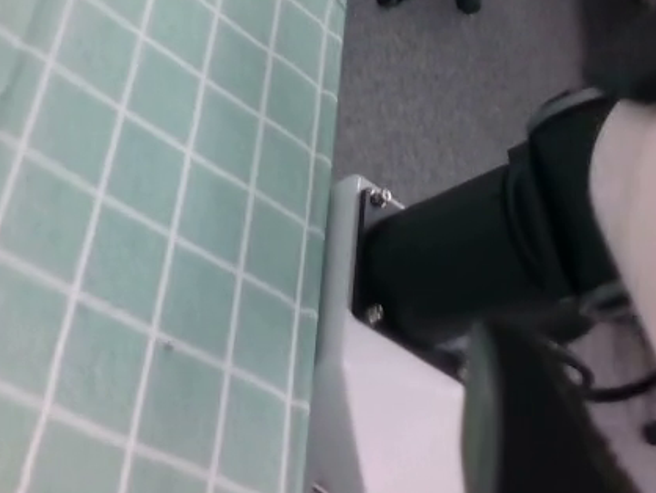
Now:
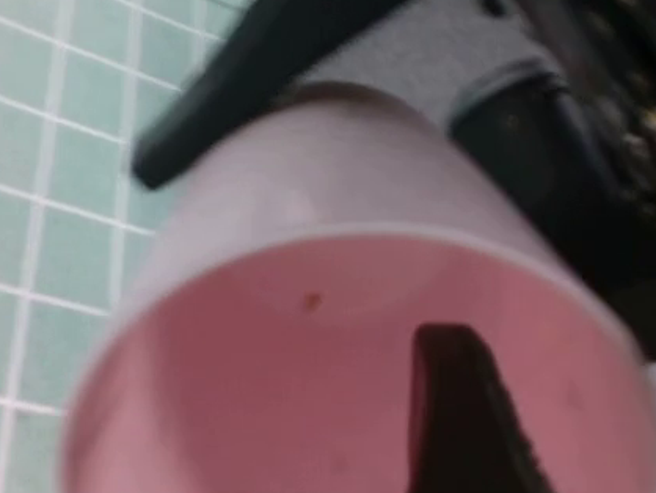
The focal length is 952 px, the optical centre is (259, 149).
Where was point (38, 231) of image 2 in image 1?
[117, 140]
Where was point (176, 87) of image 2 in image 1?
[255, 40]
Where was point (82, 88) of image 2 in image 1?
[172, 16]
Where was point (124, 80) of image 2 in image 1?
[212, 20]
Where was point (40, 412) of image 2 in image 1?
[98, 311]
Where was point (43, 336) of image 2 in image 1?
[109, 240]
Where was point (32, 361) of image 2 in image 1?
[97, 262]
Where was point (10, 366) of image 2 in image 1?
[77, 261]
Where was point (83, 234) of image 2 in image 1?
[157, 154]
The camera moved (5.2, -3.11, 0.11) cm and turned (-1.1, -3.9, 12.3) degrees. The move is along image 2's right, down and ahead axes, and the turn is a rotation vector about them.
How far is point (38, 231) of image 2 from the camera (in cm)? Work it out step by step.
In image 1: (117, 140)
Lens distortion: small
Corrected for the turn = (117, 140) rotated by (1.1, 3.9, -12.3) degrees = (182, 145)
Disparity in x = 182 - 38 = 144 px
Pixels from centre = 182 - 259 = -77 px
Depth = (focal length * move right - pixels from centre * move ahead) / disparity = (952 * 5.2 - (-77) * 0.11) / 144 = (4950.4 - (-8.47)) / 144 = 4958.87 / 144 = 34.4 cm
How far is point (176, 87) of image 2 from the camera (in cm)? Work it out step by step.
In image 1: (255, 40)
Lens distortion: small
Corrected for the turn = (255, 40) rotated by (1.1, 3.9, -12.3) degrees = (294, 18)
Disparity in x = 294 - 176 = 118 px
Pixels from centre = 294 - 259 = 35 px
Depth = (focal length * move right - pixels from centre * move ahead) / disparity = (952 * 5.2 - 35 * 0.11) / 118 = (4950.4 - 3.85) / 118 = 4946.55 / 118 = 41.9 cm
